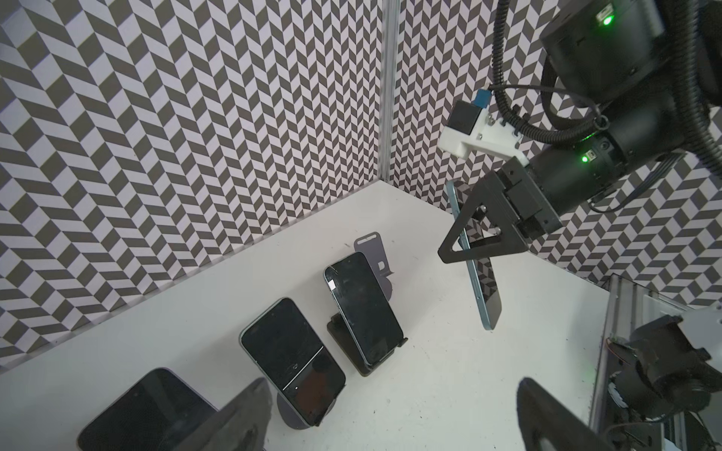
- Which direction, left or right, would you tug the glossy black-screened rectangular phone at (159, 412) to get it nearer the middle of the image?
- right
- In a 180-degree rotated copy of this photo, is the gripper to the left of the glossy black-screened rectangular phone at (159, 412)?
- yes
